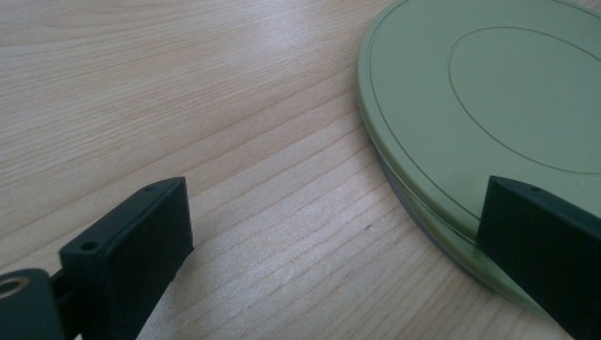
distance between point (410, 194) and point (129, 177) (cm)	10.4
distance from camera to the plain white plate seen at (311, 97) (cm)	Not in the image.
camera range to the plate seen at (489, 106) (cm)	12.1
